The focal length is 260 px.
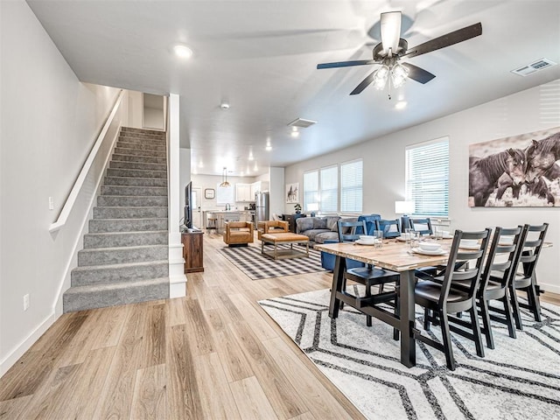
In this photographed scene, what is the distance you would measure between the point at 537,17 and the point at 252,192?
429 inches

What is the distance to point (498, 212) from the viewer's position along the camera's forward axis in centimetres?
379

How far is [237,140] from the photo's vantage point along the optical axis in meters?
6.07

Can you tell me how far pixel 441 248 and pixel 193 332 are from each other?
228cm

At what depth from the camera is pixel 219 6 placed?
1964mm

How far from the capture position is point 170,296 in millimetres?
3176

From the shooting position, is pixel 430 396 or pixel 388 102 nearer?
pixel 430 396

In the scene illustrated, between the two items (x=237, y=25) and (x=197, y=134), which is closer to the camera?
(x=237, y=25)

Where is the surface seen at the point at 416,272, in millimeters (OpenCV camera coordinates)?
(1455, 665, 2744)

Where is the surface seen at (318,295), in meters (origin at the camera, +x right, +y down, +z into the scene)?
(0.48, 1.08, 3.26)

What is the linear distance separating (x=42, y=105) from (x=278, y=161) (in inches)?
277

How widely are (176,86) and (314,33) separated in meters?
1.93

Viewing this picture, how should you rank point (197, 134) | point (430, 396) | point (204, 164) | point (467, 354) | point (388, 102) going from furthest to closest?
1. point (204, 164)
2. point (197, 134)
3. point (388, 102)
4. point (467, 354)
5. point (430, 396)

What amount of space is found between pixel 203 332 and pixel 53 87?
2.75m

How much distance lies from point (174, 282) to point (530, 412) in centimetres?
322

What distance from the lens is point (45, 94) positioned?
235 centimetres

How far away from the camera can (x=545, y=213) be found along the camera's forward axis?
3.34m

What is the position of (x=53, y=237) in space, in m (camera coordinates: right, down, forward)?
(-2.23, 0.27, 2.54)

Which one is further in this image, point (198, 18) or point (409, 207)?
point (409, 207)

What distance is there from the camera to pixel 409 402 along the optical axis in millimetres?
1501

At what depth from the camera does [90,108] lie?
143 inches

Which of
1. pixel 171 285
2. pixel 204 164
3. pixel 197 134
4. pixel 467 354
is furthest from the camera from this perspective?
pixel 204 164

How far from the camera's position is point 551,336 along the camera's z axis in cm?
221
